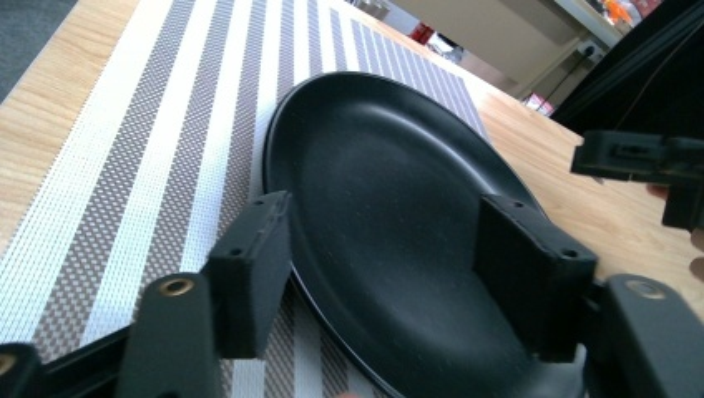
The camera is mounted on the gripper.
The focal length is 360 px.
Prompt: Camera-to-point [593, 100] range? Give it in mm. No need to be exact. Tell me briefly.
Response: The camera is separated from point [593, 100] by 1416 mm.

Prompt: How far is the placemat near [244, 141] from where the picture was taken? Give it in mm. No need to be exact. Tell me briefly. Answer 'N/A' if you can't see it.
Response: Along the camera's viewing axis, the placemat near [244, 141] is 182 mm out.

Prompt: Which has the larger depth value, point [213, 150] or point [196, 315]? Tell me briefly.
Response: Of the pair point [213, 150] and point [196, 315], the one farther out is point [213, 150].

